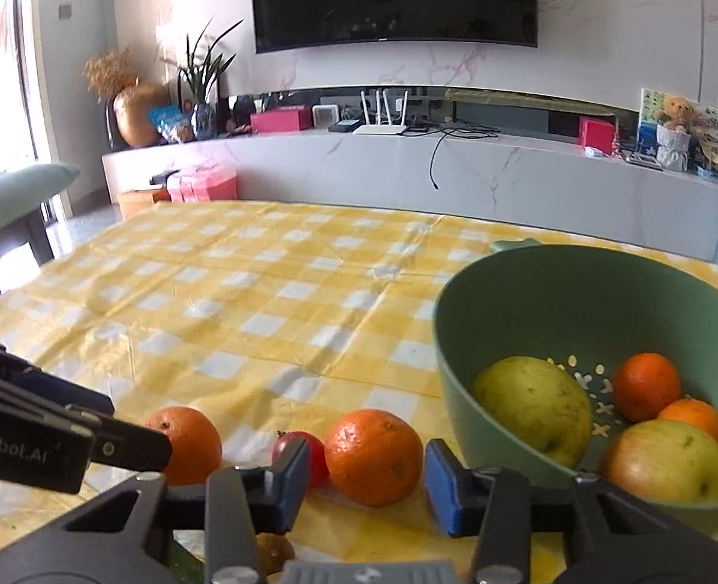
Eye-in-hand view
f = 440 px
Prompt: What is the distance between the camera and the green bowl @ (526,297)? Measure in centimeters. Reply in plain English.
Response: The estimated depth of the green bowl @ (526,297) from the camera is 25.5 centimeters.

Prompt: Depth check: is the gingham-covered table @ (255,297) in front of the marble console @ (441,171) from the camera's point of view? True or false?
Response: true

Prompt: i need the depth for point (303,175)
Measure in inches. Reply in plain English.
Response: Looking through the camera, point (303,175) is about 73.4 inches away.

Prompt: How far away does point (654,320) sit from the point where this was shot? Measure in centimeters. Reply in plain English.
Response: The z-distance from the camera to point (654,320) is 24.3 centimeters.

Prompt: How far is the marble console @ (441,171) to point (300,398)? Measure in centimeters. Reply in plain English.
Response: The marble console @ (441,171) and point (300,398) are 151.9 centimeters apart.

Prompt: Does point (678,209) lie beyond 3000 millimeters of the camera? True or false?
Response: false

